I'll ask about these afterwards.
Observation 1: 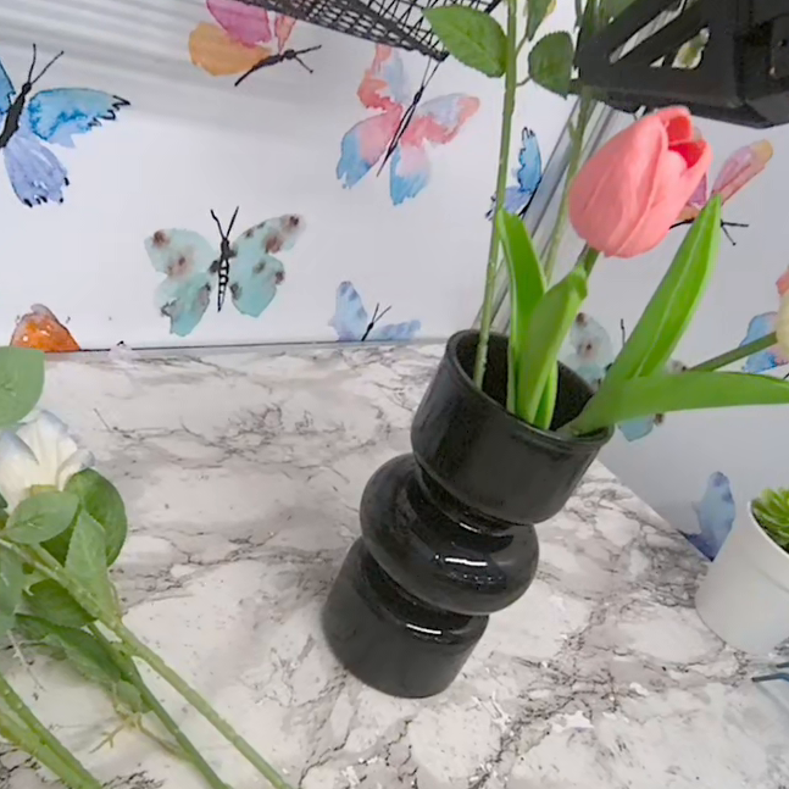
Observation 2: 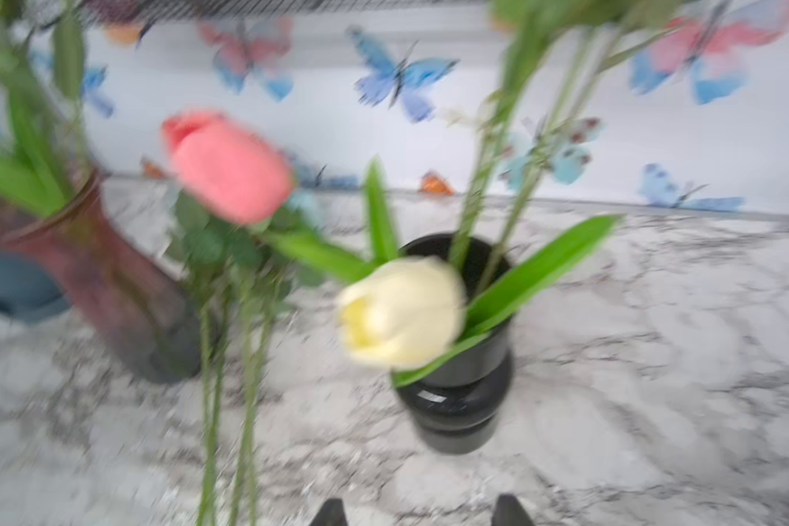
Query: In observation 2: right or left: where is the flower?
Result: left
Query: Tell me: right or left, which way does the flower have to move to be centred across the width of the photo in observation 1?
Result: left
